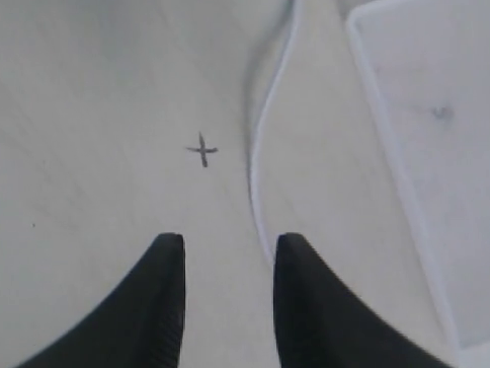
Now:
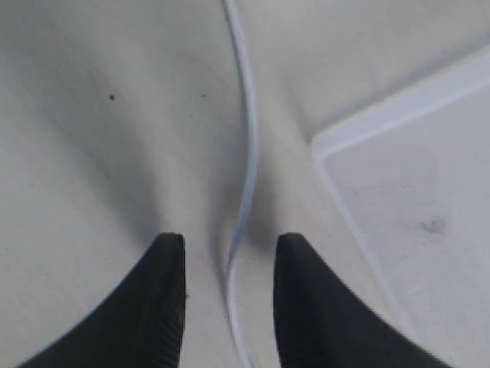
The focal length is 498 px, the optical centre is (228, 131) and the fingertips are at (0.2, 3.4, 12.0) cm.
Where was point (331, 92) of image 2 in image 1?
out of view
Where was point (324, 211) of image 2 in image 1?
[348, 85]
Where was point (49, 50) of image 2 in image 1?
out of view
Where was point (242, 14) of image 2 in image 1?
out of view
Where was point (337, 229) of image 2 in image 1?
[358, 104]
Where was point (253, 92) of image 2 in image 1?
out of view
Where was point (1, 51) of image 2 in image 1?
out of view
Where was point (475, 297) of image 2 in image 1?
[473, 188]
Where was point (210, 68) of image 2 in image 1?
out of view
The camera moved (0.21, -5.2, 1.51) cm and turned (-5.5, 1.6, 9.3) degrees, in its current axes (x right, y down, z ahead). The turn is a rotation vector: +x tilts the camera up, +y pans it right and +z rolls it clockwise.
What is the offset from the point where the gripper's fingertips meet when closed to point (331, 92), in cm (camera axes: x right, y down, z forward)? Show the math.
In image 1: out of view, so can't triangulate
Estimated depth ~ 11.9 cm
Right of the camera = (x - centre x) * depth / focal length = (331 - 228) * 11.9 / 498 = 2.5 cm
Down from the camera = (y - centre y) * depth / focal length = (92 - 131) * 11.9 / 498 = -0.9 cm
Offset = (right, down, depth) - fingertips = (2.5, -0.9, 11.9) - (0.2, 3.4, 12.0) = (2.3, -4.3, -0.1) cm
Between the fingers? no
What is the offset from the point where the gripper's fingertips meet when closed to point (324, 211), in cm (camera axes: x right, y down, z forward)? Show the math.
In image 1: (348, 85)
Lens distortion: small
Without the rotation = (348, 85) rotated by (5.5, -1.6, -9.3) degrees = (322, 19)
Parallax in y = 19 - 211 = -192 px
Pixels from centre = 19 - 131 = -112 px
Depth = (focal length * move down - pixels from centre * move ahead) / parallax = (498 * (-5.2) - (-112) * 1.51) / (-192) = (-2589.6 - (-169.12)) / (-192) = -2420.48 / (-192) = 12.6 cm
Right of the camera = (x - centre x) * depth / focal length = (324 - 228) * 12.6 / 498 = 2.4 cm
Down from the camera = (y - centre y) * depth / focal length = (211 - 131) * 12.6 / 498 = 2.0 cm
Offset = (right, down, depth) - fingertips = (2.4, 2.0, 12.6) - (0.2, 3.4, 12.0) = (2.2, -1.4, 0.6) cm
Between the fingers? maybe
